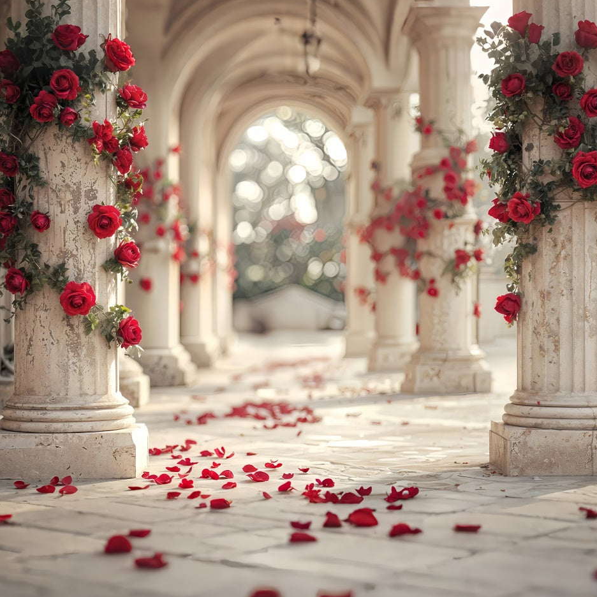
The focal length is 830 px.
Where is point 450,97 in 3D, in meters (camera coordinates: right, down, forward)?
(1.68, -2.23, 9.22)

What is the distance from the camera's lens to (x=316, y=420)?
23.1ft

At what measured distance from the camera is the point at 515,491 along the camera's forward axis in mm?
4076

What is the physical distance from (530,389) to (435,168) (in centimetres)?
496

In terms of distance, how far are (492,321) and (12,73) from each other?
958 centimetres

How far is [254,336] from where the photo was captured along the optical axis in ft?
86.3

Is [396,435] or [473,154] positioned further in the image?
[473,154]

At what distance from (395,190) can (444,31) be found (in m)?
3.25

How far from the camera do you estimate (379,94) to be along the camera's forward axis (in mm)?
11920

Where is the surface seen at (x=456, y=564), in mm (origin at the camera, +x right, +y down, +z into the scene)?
(549, 925, 2915)

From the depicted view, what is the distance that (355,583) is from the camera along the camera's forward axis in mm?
2712

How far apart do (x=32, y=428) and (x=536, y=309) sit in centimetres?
285

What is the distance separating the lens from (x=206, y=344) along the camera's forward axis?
1354 centimetres

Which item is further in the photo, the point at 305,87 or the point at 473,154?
the point at 305,87

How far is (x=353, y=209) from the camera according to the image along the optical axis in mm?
16017

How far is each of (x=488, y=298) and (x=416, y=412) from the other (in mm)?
5247

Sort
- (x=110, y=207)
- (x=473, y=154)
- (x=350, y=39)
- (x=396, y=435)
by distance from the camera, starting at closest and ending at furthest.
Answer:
1. (x=110, y=207)
2. (x=396, y=435)
3. (x=473, y=154)
4. (x=350, y=39)

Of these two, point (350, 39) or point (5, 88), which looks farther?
point (350, 39)

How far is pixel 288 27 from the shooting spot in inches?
542

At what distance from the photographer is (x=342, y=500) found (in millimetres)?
3843

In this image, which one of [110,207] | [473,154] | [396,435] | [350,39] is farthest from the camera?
[350,39]

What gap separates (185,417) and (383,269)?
5.44 meters

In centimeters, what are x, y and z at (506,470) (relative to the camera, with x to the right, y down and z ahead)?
(112, 92, 450)
